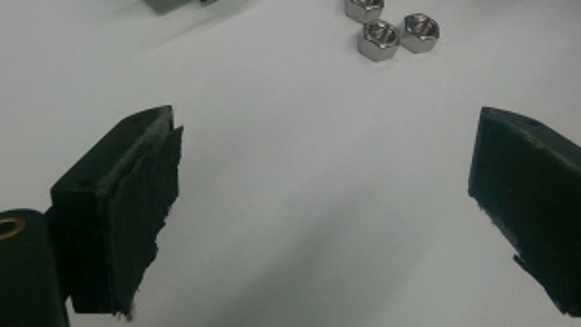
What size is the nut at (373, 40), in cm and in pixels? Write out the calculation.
Real size ≈ 2.3 cm
Edges: (358, 40), (398, 40)
Apparent size = 398 − 358 = 40 px
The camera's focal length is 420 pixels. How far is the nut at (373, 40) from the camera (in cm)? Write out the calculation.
Depth = focal length × real size / apparent size = 420 × 2.3 / 40 = 24.1 cm
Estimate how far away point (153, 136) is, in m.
0.081
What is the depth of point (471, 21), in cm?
27.2
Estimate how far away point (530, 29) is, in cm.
27.7
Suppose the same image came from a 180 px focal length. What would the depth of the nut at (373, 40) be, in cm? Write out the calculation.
Depth = focal length × real size / apparent size = 180 × 2.3 / 40 = 10.3 cm
